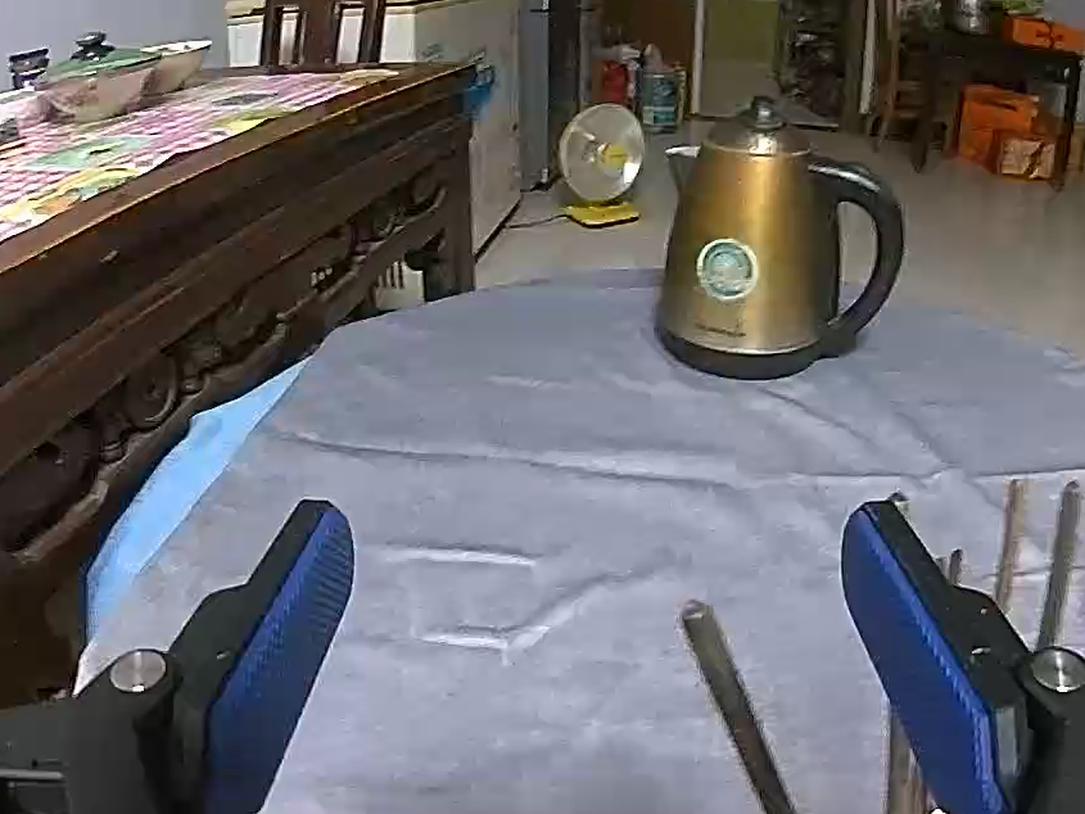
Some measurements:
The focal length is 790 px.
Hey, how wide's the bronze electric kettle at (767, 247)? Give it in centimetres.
Around 20 centimetres, I'd say.

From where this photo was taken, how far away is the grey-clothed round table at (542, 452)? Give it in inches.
Close to 22 inches.

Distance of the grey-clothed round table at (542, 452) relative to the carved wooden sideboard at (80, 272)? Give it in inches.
approx 13 inches

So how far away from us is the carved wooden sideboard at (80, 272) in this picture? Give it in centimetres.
Its depth is about 42 centimetres.

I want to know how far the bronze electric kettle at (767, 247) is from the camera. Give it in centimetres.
I'd estimate 63 centimetres.

